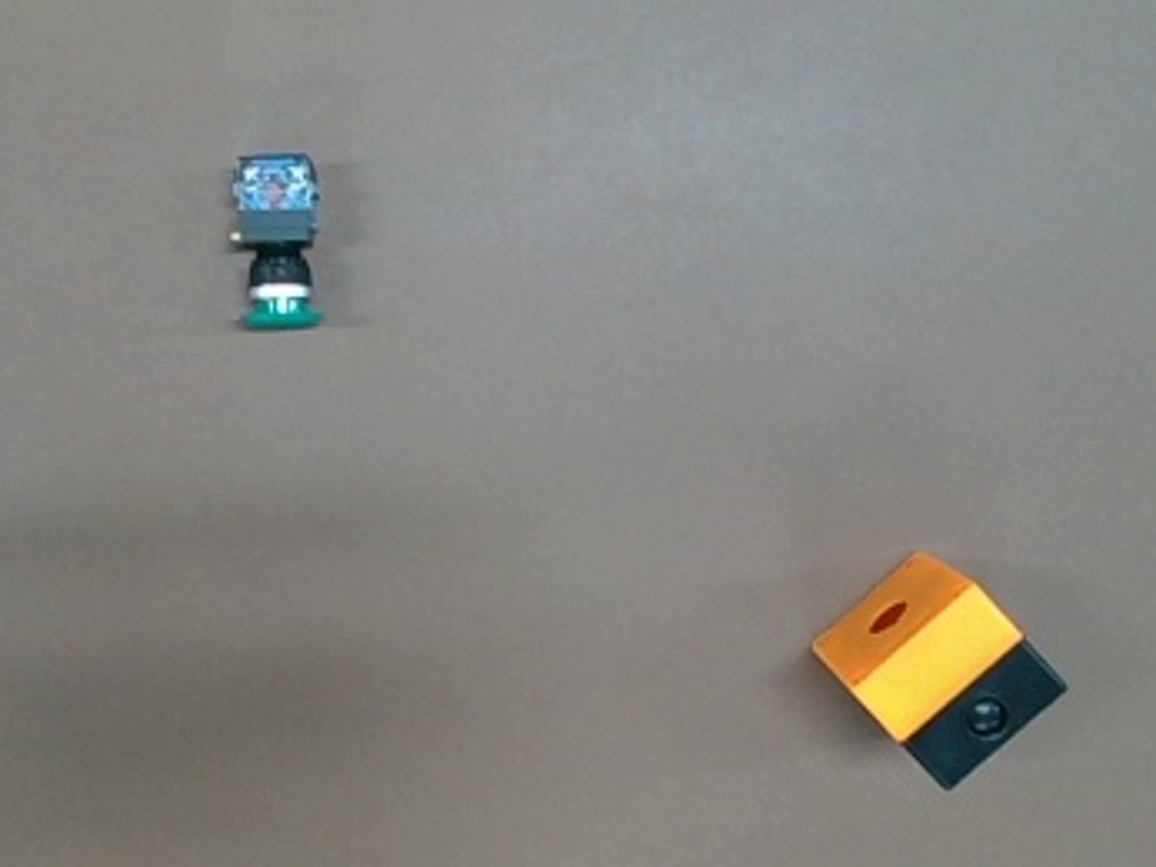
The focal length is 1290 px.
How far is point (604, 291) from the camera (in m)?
0.622
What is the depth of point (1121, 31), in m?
0.600
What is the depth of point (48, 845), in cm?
66.3
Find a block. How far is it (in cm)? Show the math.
Pixel: (941, 665)
Edges: (873, 592), (1006, 742)
Size in pixels = sqrt((1006 - 873)**2 + (742 - 592)**2) = 200 px
Physical size ~ 8.9 cm
Depth = focal length * physical size / size in pixels = 1290 * 8.9 / 200 = 57.4 cm
